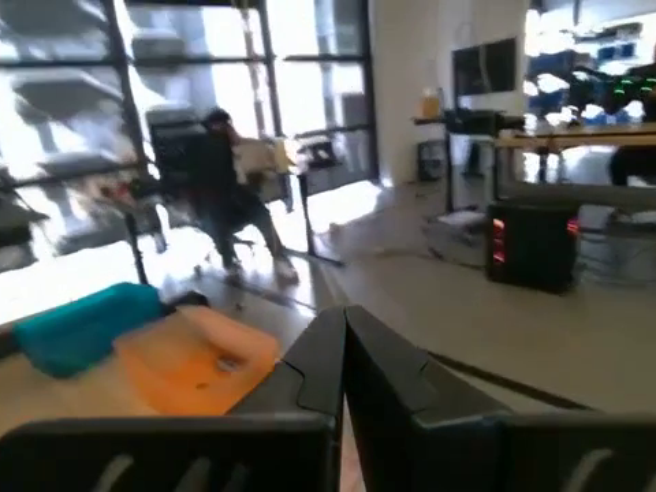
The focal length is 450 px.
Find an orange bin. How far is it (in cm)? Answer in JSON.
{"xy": [197, 360], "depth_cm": 60.3}
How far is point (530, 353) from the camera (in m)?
2.036
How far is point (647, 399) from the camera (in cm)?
166.3
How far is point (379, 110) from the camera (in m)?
5.672
